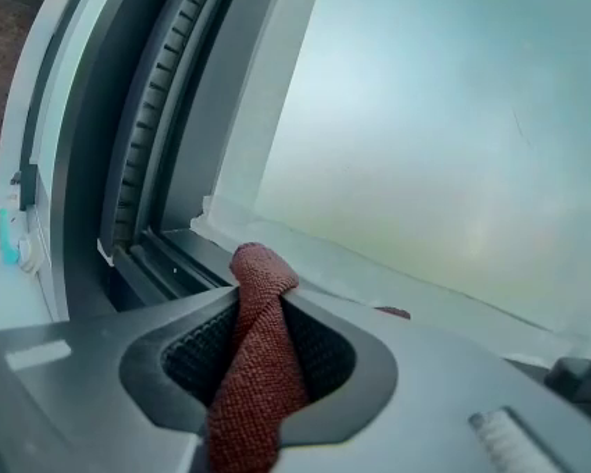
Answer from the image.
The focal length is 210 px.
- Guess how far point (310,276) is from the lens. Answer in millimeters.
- Roughly 171 mm.
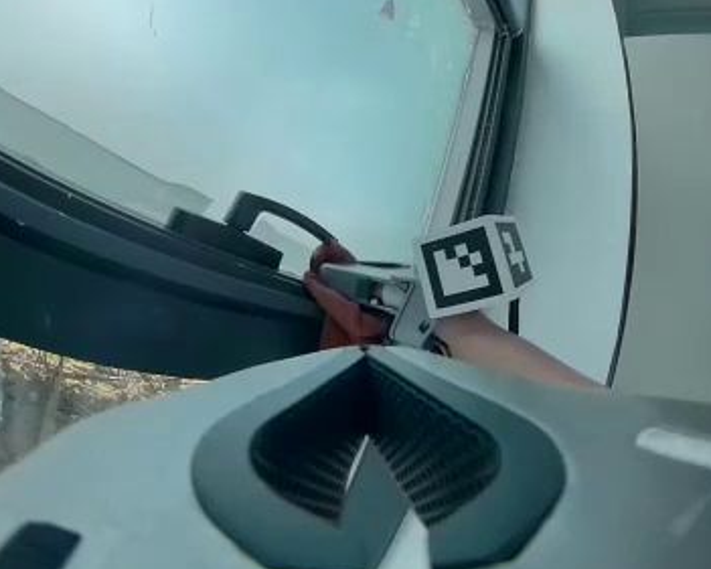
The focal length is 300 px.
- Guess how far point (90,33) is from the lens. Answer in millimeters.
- Roughly 147 mm.
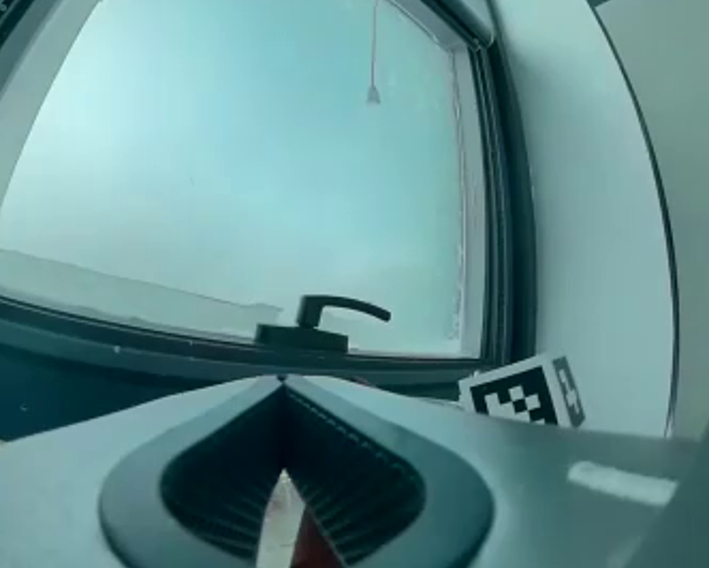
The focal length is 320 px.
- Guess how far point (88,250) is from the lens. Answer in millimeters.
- Roughly 240 mm.
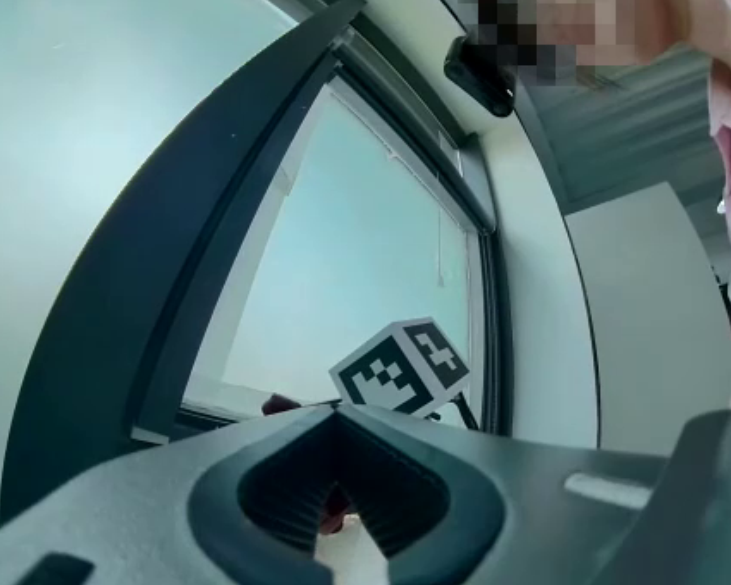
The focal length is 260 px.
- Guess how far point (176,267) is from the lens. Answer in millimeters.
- Roughly 178 mm.
